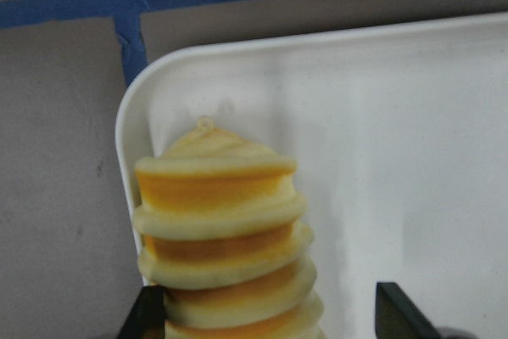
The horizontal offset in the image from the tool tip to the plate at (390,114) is 0.05 meters to the right.
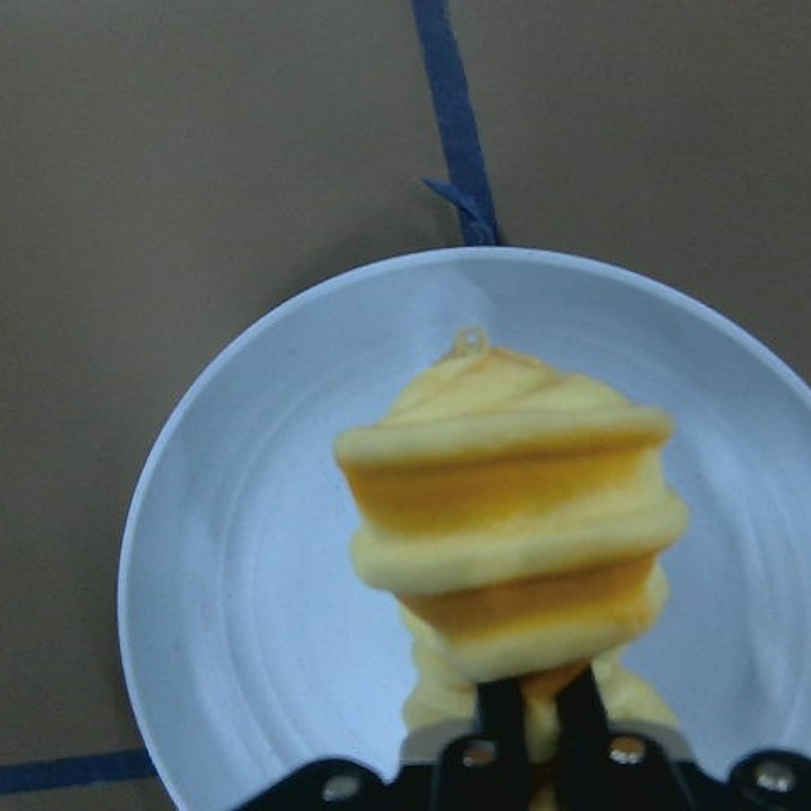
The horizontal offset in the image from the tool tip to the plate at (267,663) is 0.07 meters to the left.
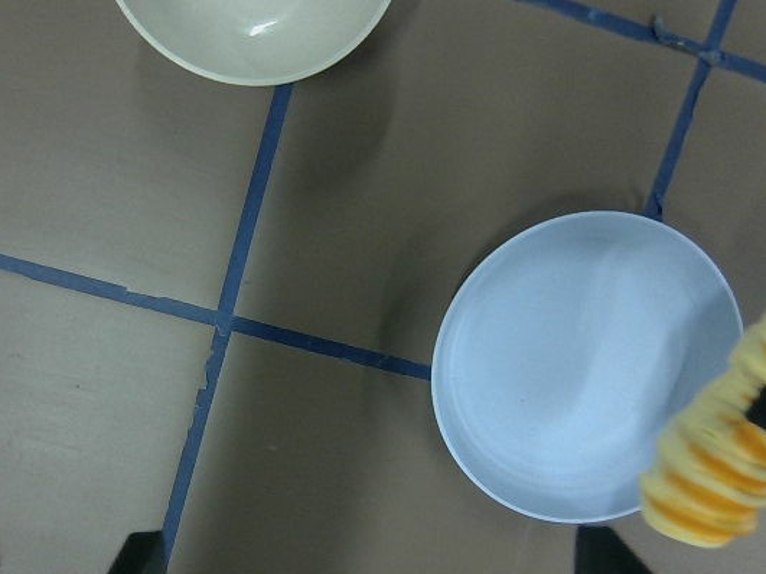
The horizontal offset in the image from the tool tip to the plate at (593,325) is 0.17 meters to the right.
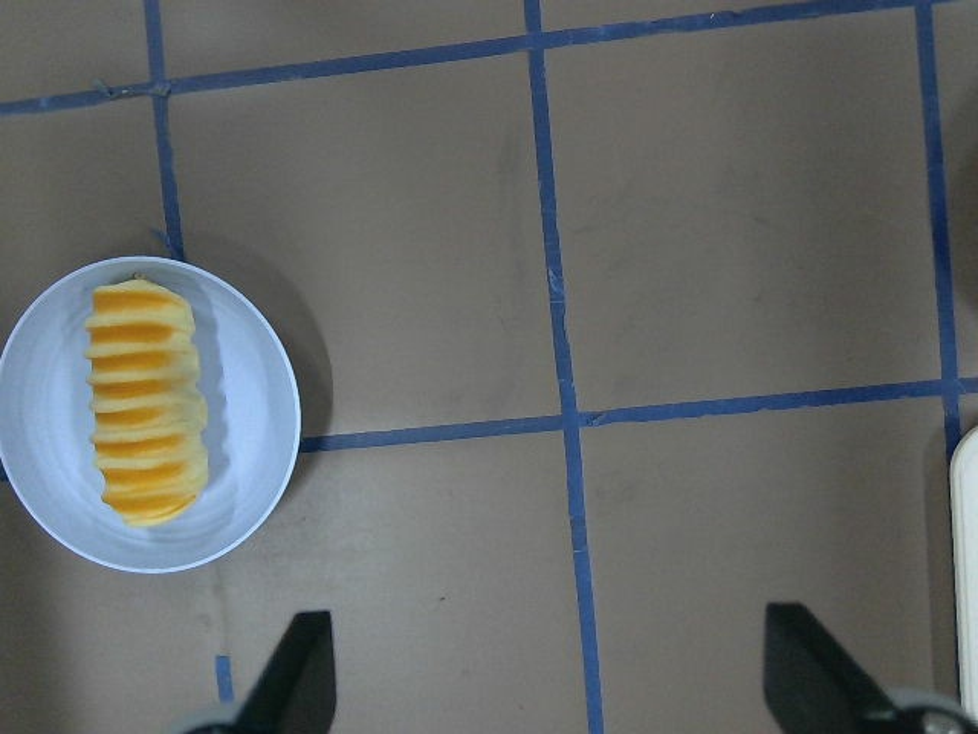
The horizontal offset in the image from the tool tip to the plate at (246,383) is 0.17 meters to the left.
